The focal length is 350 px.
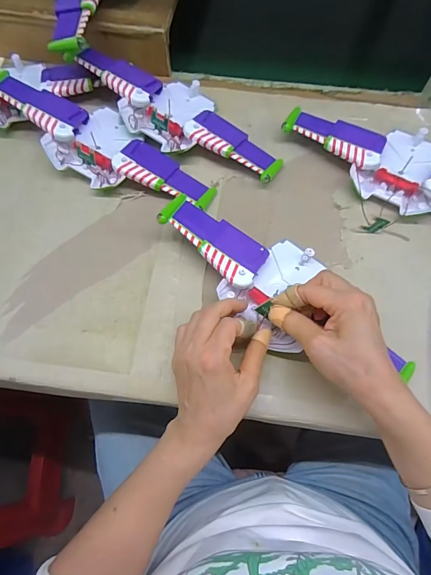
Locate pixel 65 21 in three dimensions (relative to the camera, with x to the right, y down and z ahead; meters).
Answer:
(-0.174, -0.306, 0.435)

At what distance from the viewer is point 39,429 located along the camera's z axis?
2.567ft

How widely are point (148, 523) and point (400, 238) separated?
395mm

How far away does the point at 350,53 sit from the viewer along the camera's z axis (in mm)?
846

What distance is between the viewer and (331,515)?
1.117 feet

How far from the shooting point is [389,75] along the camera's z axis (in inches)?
33.31

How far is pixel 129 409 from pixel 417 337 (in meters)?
0.379

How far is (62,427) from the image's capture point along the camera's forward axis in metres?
0.849

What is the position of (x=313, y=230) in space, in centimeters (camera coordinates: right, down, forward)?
(11.4, -6.5, 42.0)

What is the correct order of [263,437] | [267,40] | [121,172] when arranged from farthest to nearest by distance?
1. [267,40]
2. [263,437]
3. [121,172]

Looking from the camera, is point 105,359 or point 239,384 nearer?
point 239,384

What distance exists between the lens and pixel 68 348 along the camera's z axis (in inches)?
14.19

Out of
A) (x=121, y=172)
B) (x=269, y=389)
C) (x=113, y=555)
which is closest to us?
(x=113, y=555)

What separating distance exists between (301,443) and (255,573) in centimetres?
60.5

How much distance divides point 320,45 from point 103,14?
22.68 inches

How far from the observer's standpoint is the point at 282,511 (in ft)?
1.056

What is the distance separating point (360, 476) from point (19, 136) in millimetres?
628

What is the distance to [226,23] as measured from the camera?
80.2 cm

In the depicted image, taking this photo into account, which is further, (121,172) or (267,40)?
(267,40)

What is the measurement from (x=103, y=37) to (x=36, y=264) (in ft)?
1.020

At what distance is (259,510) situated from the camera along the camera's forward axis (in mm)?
328

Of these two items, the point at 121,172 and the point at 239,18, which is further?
the point at 239,18

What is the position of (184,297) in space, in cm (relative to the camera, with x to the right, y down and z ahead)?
(-3.4, 1.2, 38.0)
